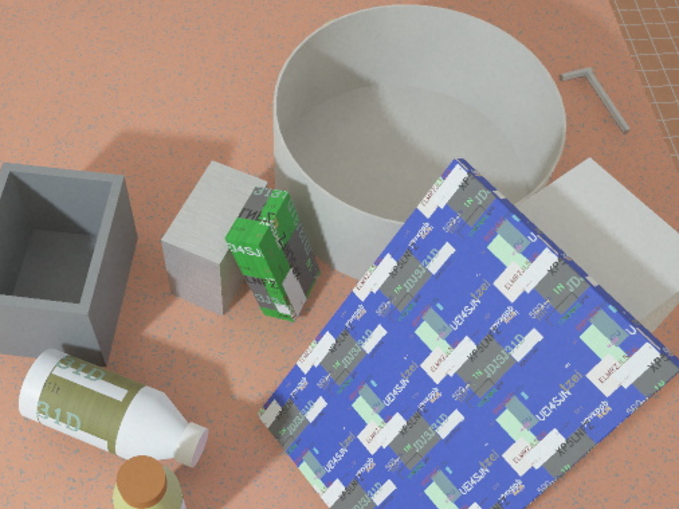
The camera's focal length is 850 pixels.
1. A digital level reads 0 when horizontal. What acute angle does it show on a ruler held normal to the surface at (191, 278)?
0°
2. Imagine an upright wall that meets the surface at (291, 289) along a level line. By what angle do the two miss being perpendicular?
70°
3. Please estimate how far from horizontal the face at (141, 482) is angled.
0°
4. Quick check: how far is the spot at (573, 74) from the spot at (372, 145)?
218mm
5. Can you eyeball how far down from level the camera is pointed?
57°
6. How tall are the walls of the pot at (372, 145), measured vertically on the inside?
94mm
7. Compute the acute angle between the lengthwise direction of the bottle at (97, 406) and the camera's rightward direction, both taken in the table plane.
20°
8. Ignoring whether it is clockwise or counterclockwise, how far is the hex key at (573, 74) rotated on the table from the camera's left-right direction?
70°
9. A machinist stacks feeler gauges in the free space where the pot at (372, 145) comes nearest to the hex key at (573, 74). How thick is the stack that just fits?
89mm
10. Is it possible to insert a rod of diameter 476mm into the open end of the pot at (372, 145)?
no
